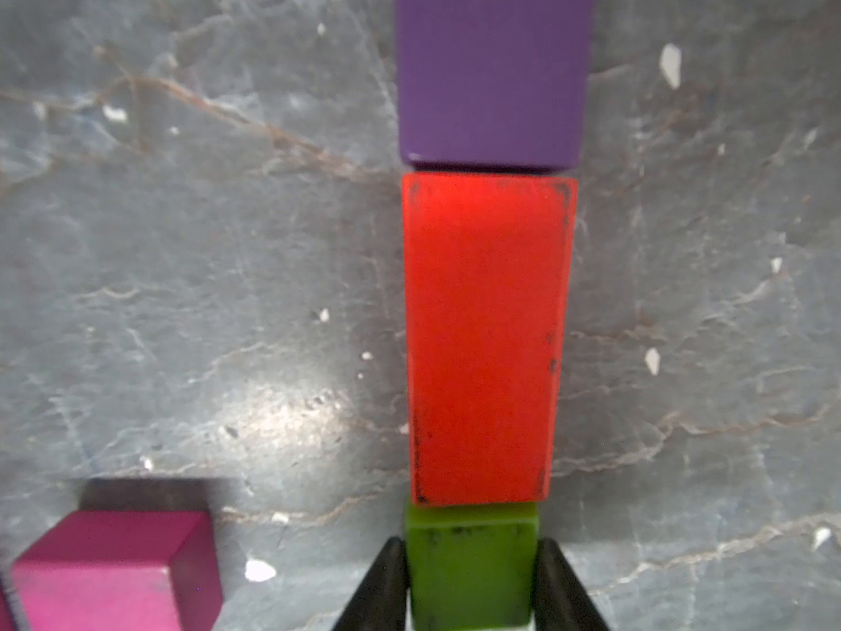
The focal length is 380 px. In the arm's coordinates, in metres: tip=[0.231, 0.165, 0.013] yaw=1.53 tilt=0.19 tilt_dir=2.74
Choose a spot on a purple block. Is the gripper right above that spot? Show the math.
Purple block: pixel (494, 55)
Going straight down, the gripper lands at: (478, 554)
Gap right in the picture ≈ 0.000 m
Gap up in the picture ≈ 0.097 m
Picture right, in the arm's axes = (cos(yaw), sin(yaw)) = (cos(1.53), sin(1.53)) = (0.041, 0.999)
Picture up, in the arm's axes = (-sin(yaw), cos(yaw)) = (-0.999, 0.041)
Move = gap right × picture right + gap up × picture up = 0.000 × (0.041, 0.999) + 0.097 × (-0.999, 0.041) = (-0.097, 0.004) m
Target = tip + move = (0.231, 0.165) + (-0.097, 0.004) = (0.134, 0.169) m
Distance to move = √((-0.097)² + 0.004²) = 0.097 m
Lined up (within 0.02 m)? 0.097 ≥ 0.02, so no
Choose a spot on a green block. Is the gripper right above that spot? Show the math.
Green block: pixel (471, 547)
Going straight down, the gripper lands at: (478, 554)
Gap right in the picture ≈ -0.002 m
Gap up in the picture ≈ 0.012 m
Picture right, in the arm's axes = (cos(yaw), sin(yaw)) = (cos(1.53), sin(1.53)) = (0.041, 0.999)
Picture up, in the arm's axes = (-sin(yaw), cos(yaw)) = (-0.999, 0.041)
Move = gap right × picture right + gap up × picture up = -0.002 × (0.041, 0.999) + 0.012 × (-0.999, 0.041) = (-0.012, -0.002) m
Target = tip + move = (0.231, 0.165) + (-0.012, -0.002) = (0.219, 0.163) m
Distance to move = √((-0.012)² + (-0.002)²) = 0.012 m
Lined up (within 0.02 m)? 0.012 < 0.02, so yes
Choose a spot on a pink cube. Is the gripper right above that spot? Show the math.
Pink cube: pixel (115, 578)
Going straight down, the gripper lands at: (478, 554)
Gap right in the picture ≈ -0.076 m
Gap up in the picture ≈ 0.007 m (measured in the arm's xy plane; from this camera angle, the point appears below the landing spot)
Picture right, in the arm's axes = (cos(yaw), sin(yaw)) = (cos(1.53), sin(1.53)) = (0.041, 0.999)
Picture up, in the arm's axes = (-sin(yaw), cos(yaw)) = (-0.999, 0.041)
Move = gap right × picture right + gap up × picture up = -0.076 × (0.041, 0.999) + 0.007 × (-0.999, 0.041) = (-0.010, -0.076) m
Target = tip + move = (0.231, 0.165) + (-0.010, -0.076) = (0.221, 0.089) m
Distance to move = √((-0.010)² + (-0.076)²) = 0.077 m
Lined up (within 0.02 m)? 0.077 ≥ 0.02, so no
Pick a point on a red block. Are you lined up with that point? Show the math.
Red block: pixel (490, 228)
Going straight down, the gripper lands at: (478, 554)
Gap right in the picture ≈ 0.000 m
Gap up in the picture ≈ 0.073 m
Picture right, in the arm's axes = (cos(yaw), sin(yaw)) = (cos(1.53), sin(1.53)) = (0.041, 0.999)
Picture up, in the arm's axes = (-sin(yaw), cos(yaw)) = (-0.999, 0.041)
Move = gap right × picture right + gap up × picture up = 0.000 × (0.041, 0.999) + 0.073 × (-0.999, 0.041) = (-0.073, 0.003) m
Target = tip + move = (0.231, 0.165) + (-0.073, 0.003) = (0.158, 0.168) m
Distance to move = √((-0.073)² + 0.003²) = 0.073 m
Lined up (within 0.02 m)? 0.073 ≥ 0.02, so no
